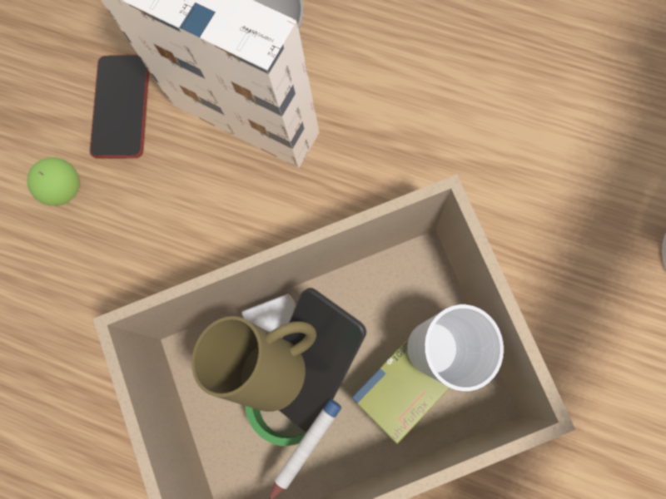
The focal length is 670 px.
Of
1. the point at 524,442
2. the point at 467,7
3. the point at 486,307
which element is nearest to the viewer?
the point at 524,442

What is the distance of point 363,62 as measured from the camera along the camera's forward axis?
0.871 m

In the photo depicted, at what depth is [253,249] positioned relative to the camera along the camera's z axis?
2.706 feet

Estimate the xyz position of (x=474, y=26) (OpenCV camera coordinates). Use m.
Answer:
(0.184, -0.292, 0.873)

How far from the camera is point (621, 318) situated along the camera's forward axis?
2.564ft

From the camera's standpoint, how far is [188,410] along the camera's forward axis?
2.573 ft

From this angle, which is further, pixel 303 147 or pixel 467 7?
pixel 467 7

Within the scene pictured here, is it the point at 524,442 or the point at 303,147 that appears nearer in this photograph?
the point at 524,442

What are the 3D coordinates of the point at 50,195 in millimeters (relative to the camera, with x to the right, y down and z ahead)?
(-342, -66, 807)

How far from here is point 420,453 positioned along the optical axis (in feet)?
2.490

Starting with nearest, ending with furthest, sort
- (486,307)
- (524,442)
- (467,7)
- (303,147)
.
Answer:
(524,442), (486,307), (303,147), (467,7)

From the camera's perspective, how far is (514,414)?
2.501 feet

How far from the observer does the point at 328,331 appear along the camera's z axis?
0.659 m

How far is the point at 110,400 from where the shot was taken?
79.5 cm

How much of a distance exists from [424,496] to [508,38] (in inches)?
22.76

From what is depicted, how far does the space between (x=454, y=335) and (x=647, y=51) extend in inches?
18.25

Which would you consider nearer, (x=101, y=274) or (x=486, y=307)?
(x=486, y=307)

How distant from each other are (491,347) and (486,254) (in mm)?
92

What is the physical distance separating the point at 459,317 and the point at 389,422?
135mm

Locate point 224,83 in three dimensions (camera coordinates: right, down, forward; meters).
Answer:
(-0.111, -0.170, 0.684)

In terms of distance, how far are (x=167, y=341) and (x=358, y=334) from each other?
0.278m

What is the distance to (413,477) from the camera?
0.622 m

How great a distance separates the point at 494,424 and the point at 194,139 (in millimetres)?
509
